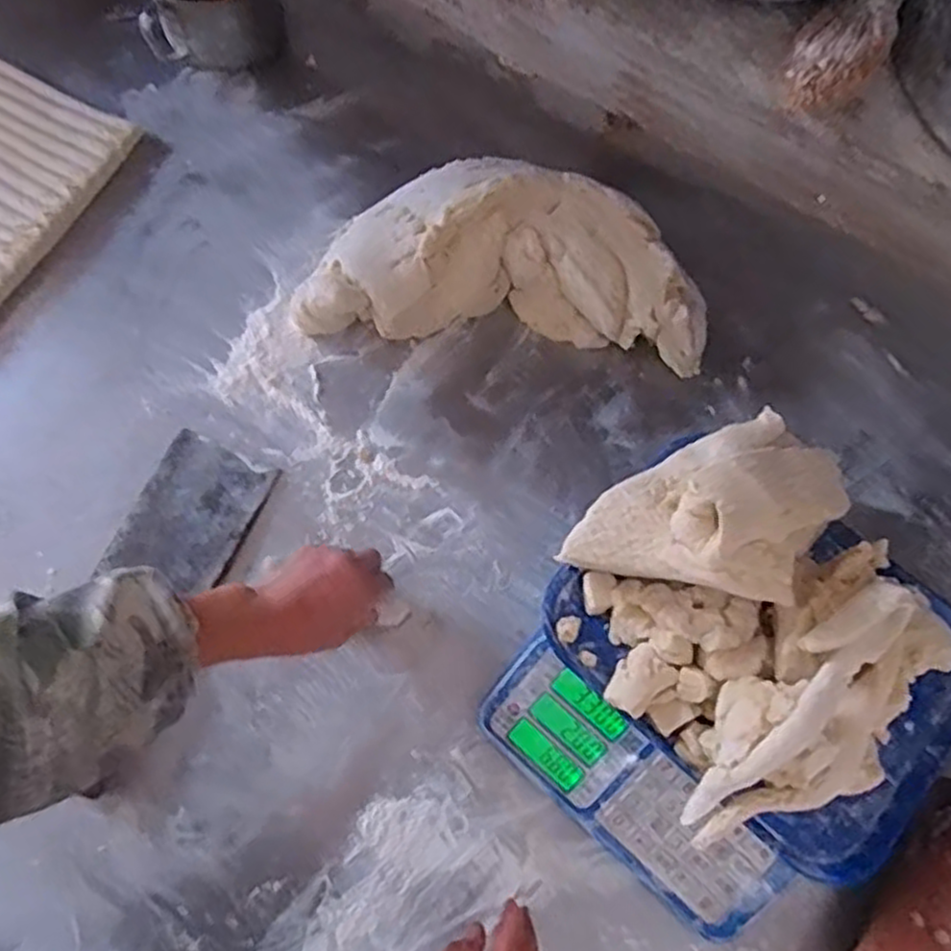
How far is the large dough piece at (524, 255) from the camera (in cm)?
75.1
